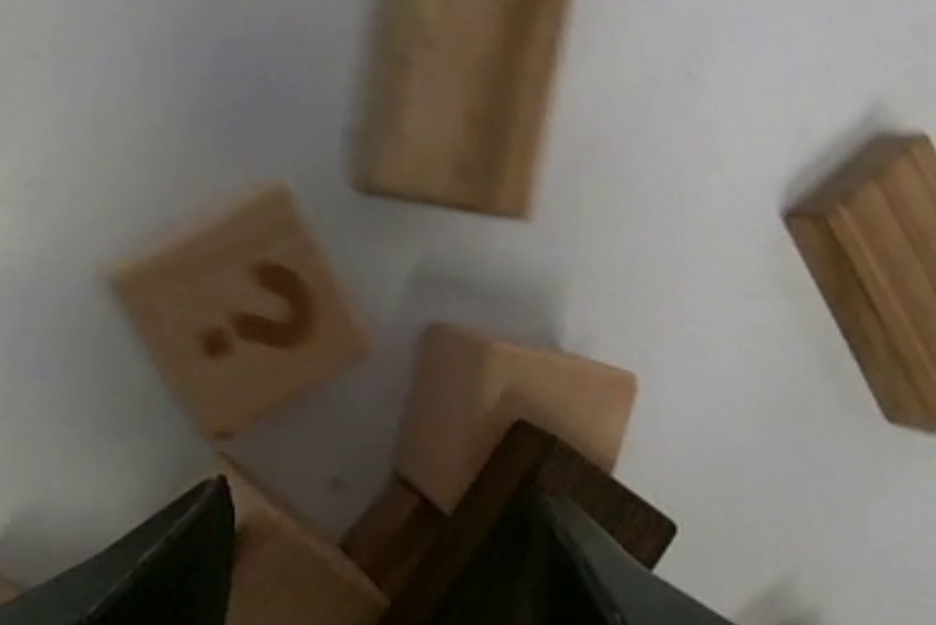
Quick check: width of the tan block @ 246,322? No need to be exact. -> 0.03 m
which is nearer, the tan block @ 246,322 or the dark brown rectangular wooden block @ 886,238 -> the tan block
